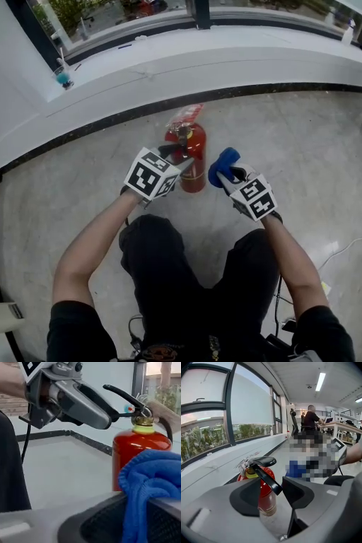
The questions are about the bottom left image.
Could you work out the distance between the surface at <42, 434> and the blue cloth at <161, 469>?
73 inches or so.
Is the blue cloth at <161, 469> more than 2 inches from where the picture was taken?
yes
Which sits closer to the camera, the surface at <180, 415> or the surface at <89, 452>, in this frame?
The nearer one is the surface at <180, 415>.
